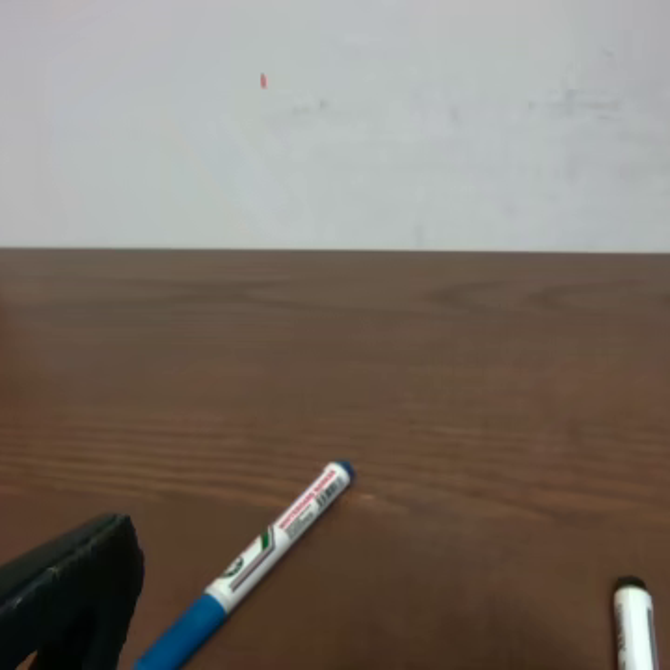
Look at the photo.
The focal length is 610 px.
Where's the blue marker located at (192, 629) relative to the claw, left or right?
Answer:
left
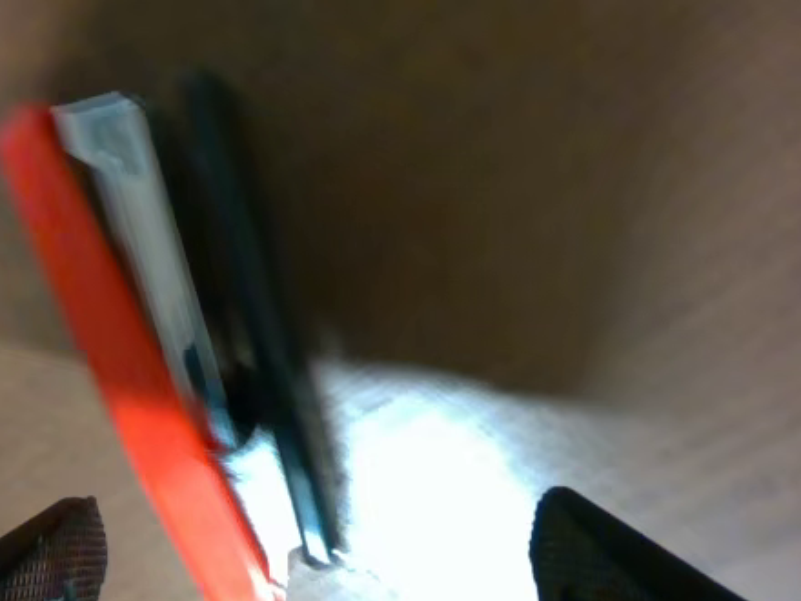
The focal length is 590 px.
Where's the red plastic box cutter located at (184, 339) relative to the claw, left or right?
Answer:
left
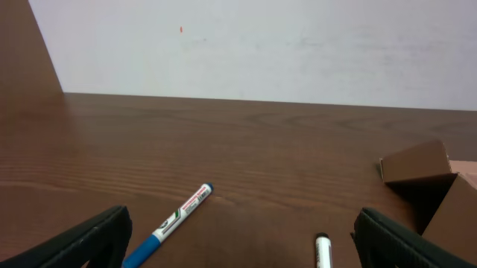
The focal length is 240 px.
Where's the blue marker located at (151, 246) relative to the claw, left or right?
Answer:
left
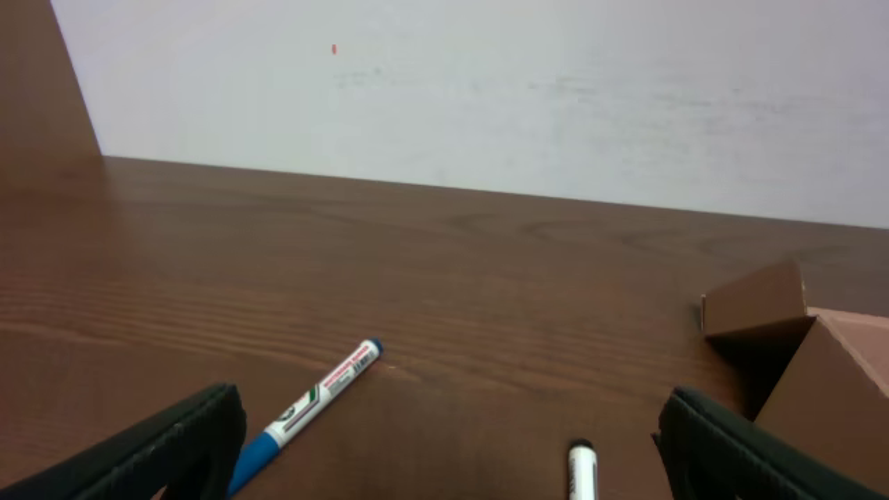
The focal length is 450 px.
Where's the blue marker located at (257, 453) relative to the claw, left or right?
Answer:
left
